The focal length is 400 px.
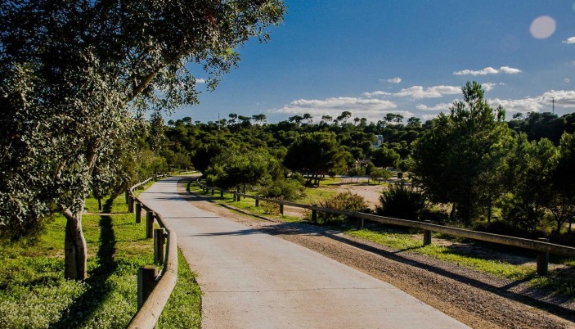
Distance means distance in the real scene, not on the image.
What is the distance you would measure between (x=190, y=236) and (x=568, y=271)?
11270 mm

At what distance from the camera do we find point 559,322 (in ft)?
20.3

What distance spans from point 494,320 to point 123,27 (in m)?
9.38

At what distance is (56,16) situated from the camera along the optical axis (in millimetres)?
8606

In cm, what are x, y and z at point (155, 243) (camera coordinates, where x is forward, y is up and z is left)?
(954, -188, 315)

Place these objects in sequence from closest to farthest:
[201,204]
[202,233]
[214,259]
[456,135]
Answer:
[214,259]
[202,233]
[456,135]
[201,204]

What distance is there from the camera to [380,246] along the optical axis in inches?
493

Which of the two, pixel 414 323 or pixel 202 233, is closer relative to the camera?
pixel 414 323

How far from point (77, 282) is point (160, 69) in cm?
557

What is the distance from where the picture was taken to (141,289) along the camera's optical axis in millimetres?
4851

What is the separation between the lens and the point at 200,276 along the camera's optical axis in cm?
872

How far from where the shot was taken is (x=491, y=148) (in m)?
23.2

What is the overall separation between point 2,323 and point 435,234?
14.4 metres

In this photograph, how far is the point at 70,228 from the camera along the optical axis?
9.89 m

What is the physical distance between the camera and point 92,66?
783 centimetres

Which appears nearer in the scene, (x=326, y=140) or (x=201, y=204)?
(x=201, y=204)

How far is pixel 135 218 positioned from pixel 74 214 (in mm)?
11931

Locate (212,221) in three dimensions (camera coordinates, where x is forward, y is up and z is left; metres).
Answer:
(19.07, -2.72, 3.61)

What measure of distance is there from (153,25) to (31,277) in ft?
22.4

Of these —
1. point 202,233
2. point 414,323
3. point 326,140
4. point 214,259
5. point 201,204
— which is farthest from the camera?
point 326,140

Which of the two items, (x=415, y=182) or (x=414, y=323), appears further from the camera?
(x=415, y=182)

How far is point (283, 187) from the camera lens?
124 ft

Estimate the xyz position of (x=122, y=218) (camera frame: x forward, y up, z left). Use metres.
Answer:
(21.78, -2.93, 9.05)
